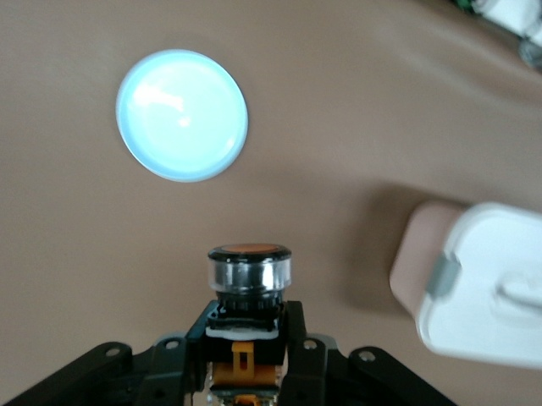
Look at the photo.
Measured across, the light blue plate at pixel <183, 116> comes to 191 mm.
